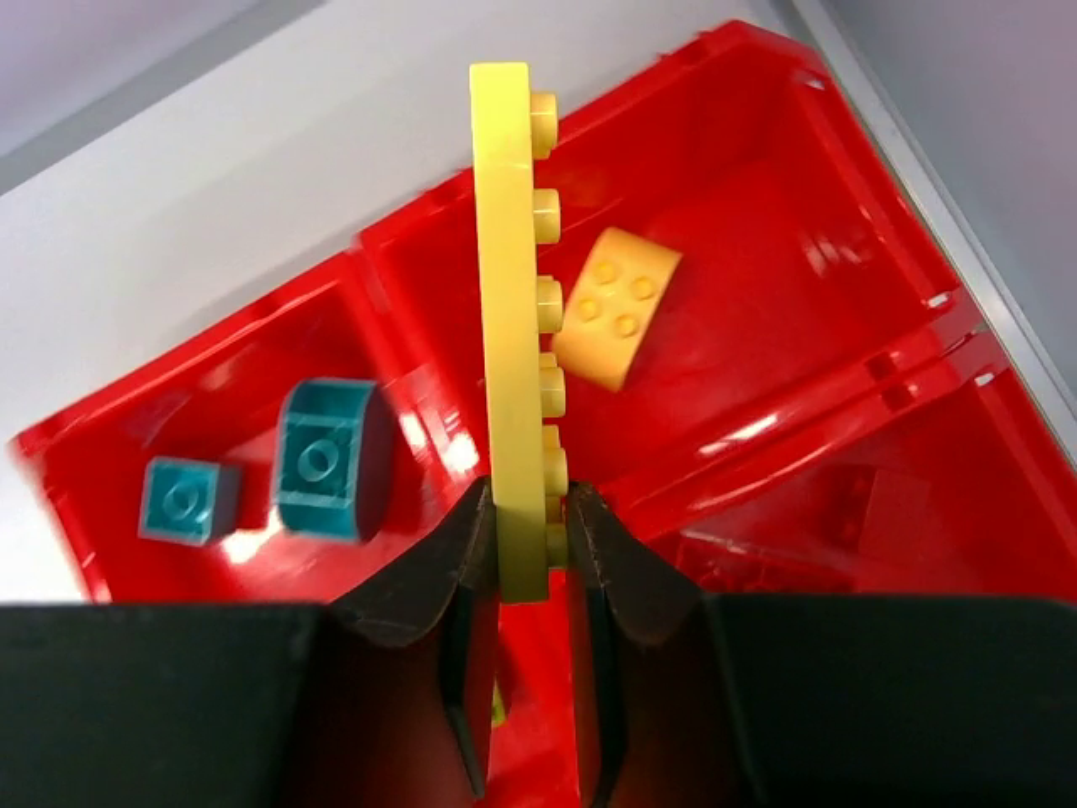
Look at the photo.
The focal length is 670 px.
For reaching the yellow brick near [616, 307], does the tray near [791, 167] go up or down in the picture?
down
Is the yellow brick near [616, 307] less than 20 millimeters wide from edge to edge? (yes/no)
no
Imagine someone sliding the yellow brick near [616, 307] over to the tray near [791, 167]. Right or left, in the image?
right
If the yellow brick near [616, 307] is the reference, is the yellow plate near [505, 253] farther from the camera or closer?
closer
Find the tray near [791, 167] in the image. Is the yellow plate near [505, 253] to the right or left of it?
left
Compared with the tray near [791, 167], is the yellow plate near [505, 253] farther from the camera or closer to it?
closer
